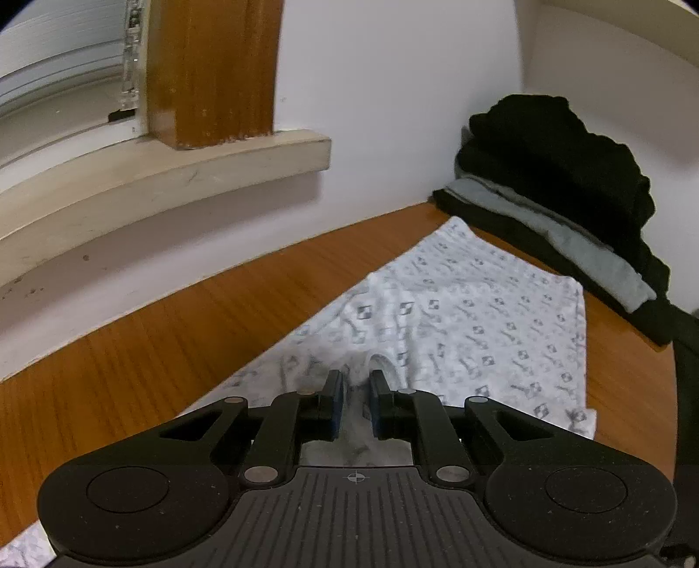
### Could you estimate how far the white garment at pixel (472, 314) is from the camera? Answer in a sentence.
The range from the camera to the white garment at pixel (472, 314) is 9.8 in.

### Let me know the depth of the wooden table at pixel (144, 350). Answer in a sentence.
Looking through the camera, the wooden table at pixel (144, 350) is about 7.3 in away.

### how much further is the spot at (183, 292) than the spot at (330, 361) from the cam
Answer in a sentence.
Measured from the camera, the spot at (183, 292) sits behind the spot at (330, 361) by 2.1 in.

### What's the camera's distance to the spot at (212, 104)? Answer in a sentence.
From the viewpoint of this photo, the spot at (212, 104) is 6.6 in away.

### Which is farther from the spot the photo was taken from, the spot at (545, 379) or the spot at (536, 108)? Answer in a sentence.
From the camera's viewpoint, the farther of the spot at (545, 379) and the spot at (536, 108) is the spot at (536, 108).

